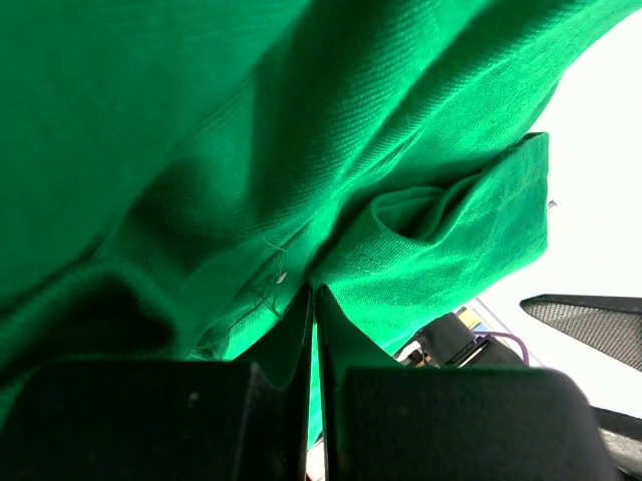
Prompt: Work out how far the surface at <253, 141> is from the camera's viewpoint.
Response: 0.069 meters from the camera.

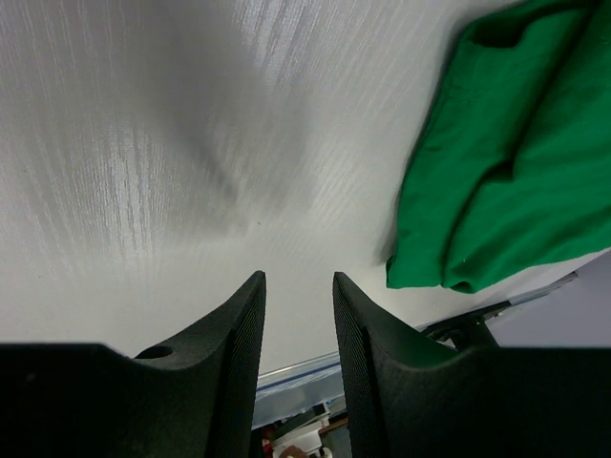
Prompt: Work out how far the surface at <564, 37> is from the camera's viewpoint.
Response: 0.113 meters from the camera.

